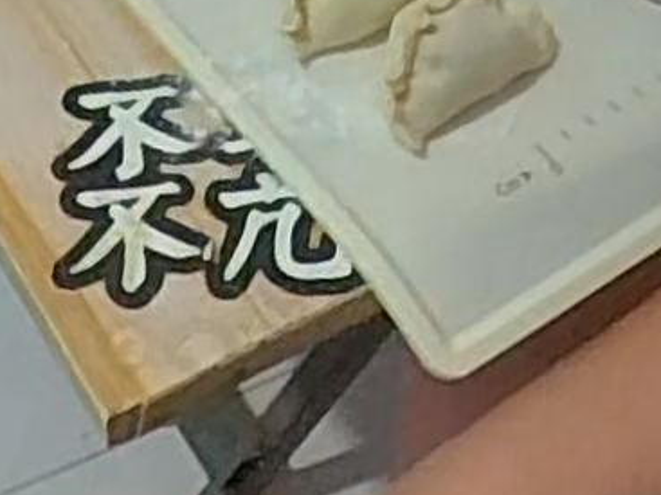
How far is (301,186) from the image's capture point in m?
0.34

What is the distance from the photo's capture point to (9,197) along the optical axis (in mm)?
330

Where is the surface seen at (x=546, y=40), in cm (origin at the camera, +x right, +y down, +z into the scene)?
(6.0, -5.8, 36.5)

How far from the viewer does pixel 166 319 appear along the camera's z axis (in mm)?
315

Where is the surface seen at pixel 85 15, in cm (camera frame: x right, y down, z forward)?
(-7.0, -6.6, 36.7)

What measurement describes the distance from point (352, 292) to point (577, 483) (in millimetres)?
69

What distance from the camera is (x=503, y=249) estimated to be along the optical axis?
336 millimetres

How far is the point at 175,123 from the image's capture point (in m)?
0.35

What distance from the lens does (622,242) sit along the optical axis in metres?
0.35

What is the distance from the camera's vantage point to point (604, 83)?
1.197 feet

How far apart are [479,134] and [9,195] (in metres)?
0.12

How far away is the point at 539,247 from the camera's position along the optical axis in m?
0.34

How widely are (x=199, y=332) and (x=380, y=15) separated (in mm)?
111

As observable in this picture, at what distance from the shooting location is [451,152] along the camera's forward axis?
0.35m

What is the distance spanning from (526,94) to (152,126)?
0.335 ft

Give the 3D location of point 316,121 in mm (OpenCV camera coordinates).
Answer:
(-4, -34, 351)

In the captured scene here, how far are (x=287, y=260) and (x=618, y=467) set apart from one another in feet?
0.30
